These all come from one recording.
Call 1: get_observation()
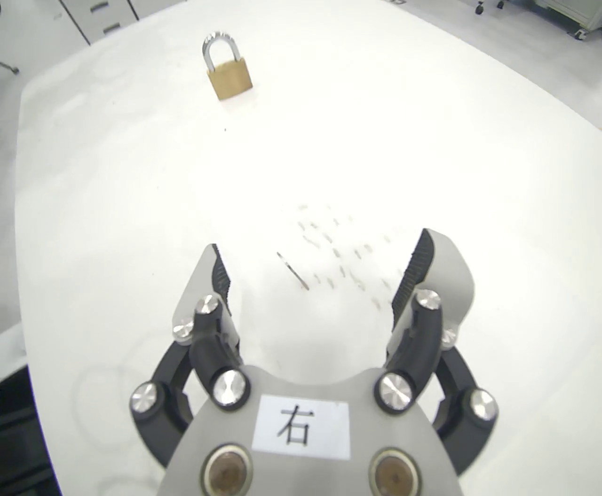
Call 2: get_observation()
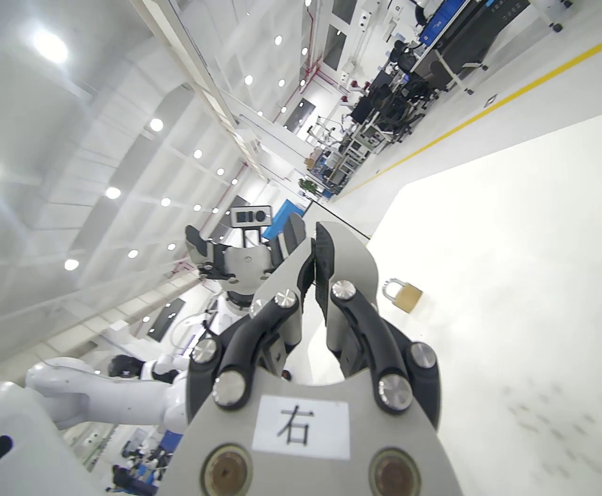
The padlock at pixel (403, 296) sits 37 centimeters from the camera.
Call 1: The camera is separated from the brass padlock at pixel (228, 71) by 25 centimeters.
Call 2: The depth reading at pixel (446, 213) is 43 centimeters.
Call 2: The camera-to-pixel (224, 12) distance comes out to 340 centimeters.
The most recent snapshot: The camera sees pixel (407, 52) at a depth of 354 centimeters.
